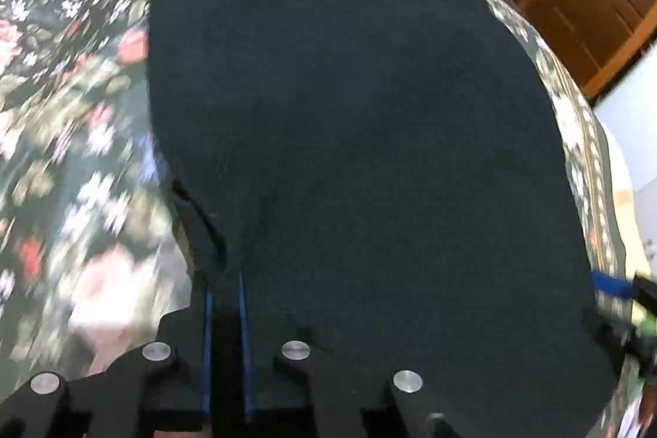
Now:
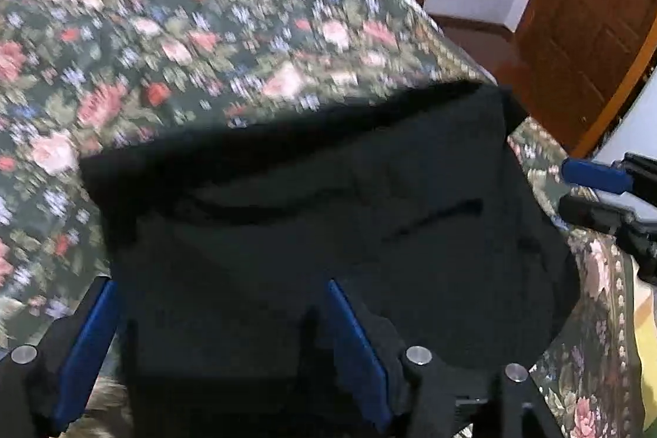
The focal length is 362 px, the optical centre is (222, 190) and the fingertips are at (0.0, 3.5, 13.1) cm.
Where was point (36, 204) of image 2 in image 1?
[53, 8]
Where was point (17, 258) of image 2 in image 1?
[28, 44]
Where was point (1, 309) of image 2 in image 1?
[4, 85]
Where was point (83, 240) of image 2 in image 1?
[96, 20]
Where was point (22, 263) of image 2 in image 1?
[32, 50]
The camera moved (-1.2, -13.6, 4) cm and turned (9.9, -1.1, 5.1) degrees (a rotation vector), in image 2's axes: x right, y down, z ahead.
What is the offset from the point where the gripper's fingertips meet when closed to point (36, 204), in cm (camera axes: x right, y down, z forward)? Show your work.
Same point in image 1: (53, 8)
Lens distortion: too large to triangulate
Depth by eye ≈ 31.8 cm
Right of the camera ≈ -18.1 cm
Down from the camera ≈ 1.4 cm
Offset = (right, down, depth) - fingertips = (-18.1, 1.4, 31.8) - (0.0, 3.5, 13.1) = (-18.1, -2.1, 18.7) cm
Between the fingers? no
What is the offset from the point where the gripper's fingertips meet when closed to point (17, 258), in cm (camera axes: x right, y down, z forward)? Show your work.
Same point in image 1: (28, 44)
Lens distortion: too large to triangulate
Depth by eye ≈ 28.7 cm
Right of the camera ≈ -18.7 cm
Down from the camera ≈ 6.2 cm
Offset = (right, down, depth) - fingertips = (-18.7, 6.2, 28.7) - (0.0, 3.5, 13.1) = (-18.7, 2.7, 15.6) cm
Between the fingers? no
